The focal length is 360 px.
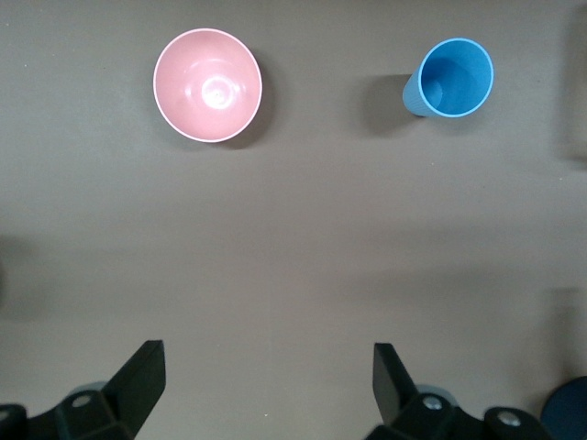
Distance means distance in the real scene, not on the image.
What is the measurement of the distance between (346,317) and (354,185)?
20.4 centimetres

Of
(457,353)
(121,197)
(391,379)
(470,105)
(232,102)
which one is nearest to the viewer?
(391,379)

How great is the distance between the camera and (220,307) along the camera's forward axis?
546 millimetres

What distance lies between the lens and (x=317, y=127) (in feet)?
1.634

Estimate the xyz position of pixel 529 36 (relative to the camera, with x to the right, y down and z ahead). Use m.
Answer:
(0.316, -0.250, 0.475)

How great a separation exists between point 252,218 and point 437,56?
31.8 centimetres

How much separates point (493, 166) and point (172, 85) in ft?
1.500

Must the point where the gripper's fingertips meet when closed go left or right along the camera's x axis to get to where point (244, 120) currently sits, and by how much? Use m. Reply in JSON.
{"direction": "left", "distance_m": 0.056}

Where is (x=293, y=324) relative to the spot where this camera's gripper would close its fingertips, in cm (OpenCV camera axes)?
(0.8, 10.0, 38.7)

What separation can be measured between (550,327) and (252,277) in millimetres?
472

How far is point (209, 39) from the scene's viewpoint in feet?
1.458

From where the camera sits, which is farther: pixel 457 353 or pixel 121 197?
pixel 457 353

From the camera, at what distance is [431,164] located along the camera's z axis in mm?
506

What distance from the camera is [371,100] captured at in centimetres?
49.1

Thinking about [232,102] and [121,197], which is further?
[121,197]

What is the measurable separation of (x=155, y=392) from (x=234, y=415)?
0.509m

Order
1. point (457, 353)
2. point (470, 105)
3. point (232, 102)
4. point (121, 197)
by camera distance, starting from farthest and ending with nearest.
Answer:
point (457, 353) > point (121, 197) > point (232, 102) > point (470, 105)

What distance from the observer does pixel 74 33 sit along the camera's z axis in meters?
0.477

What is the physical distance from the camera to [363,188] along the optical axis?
51.3cm

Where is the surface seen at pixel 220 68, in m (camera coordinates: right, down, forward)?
(-0.101, -0.205, 0.472)

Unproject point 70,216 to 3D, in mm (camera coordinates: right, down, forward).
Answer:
(-335, -7, 523)

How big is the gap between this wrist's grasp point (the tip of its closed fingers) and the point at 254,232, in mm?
367

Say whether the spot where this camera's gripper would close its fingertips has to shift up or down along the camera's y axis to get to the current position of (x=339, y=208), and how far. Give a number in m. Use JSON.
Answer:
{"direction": "up", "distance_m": 0.079}

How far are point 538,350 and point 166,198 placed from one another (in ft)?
2.044

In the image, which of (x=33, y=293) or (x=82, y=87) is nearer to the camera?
(x=82, y=87)

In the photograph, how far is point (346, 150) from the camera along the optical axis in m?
0.503

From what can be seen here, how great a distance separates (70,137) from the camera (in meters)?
0.502
